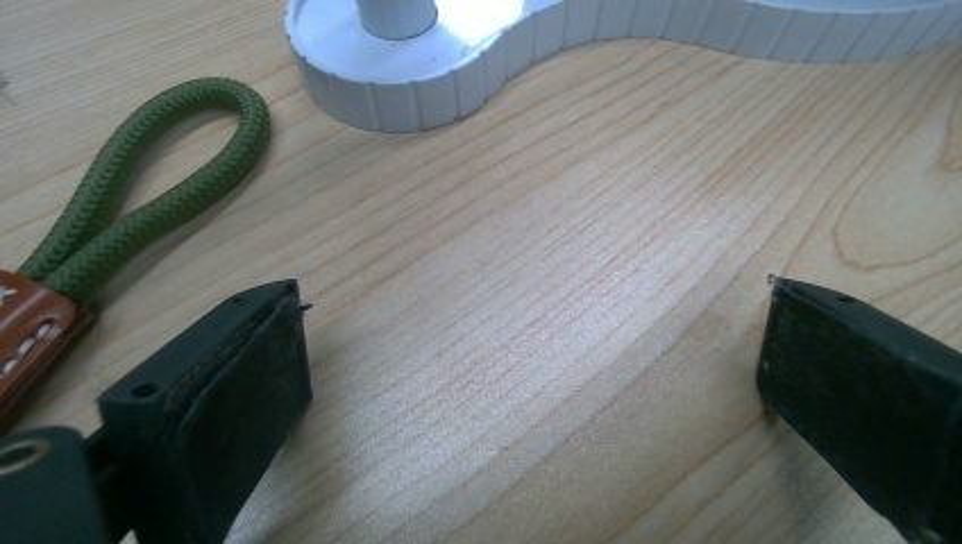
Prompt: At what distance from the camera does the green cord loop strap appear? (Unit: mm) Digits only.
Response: 108

